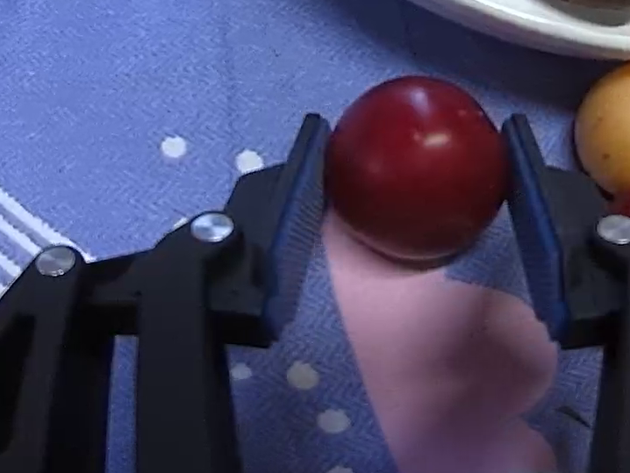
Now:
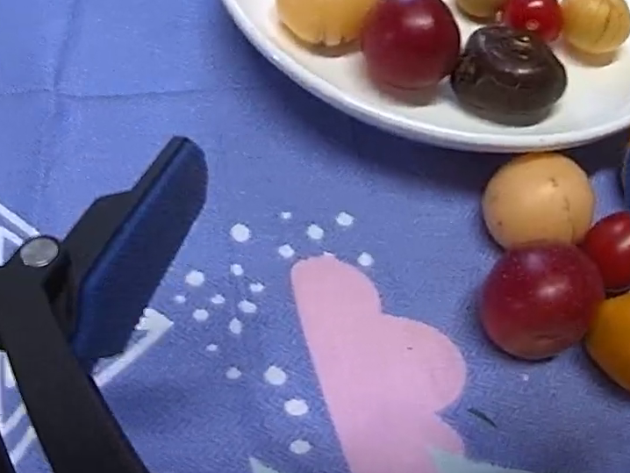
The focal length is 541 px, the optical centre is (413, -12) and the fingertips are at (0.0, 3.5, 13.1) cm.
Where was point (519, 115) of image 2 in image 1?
[610, 10]
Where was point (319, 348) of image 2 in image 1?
[362, 333]
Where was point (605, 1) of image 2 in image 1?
out of view
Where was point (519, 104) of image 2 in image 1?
out of view
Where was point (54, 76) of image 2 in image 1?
out of view
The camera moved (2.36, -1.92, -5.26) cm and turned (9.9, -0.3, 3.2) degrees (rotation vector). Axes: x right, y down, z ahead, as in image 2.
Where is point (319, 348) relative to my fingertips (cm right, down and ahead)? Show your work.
In image 1: (362, 333)
Lens distortion: too large to triangulate
Estimated depth ≈ 14.0 cm
Right of the camera ≈ -2.9 cm
Down from the camera ≈ 11.3 cm
Offset = (right, down, depth) - fingertips = (-2.9, 11.3, 14.0) - (0.0, 3.5, 13.1) = (-2.9, 7.8, 0.9) cm
Is that point where the fingertips would close? no
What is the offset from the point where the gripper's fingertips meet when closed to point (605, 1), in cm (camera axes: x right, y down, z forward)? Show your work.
In image 1: out of view, so can't triangulate
Estimated depth ≈ 25.5 cm
Right of the camera ≈ 9.5 cm
Down from the camera ≈ 0.6 cm
Offset = (right, down, depth) - fingertips = (9.5, 0.6, 25.5) - (0.0, 3.5, 13.1) = (9.5, -2.9, 12.4) cm
Is that point where the fingertips would close? no
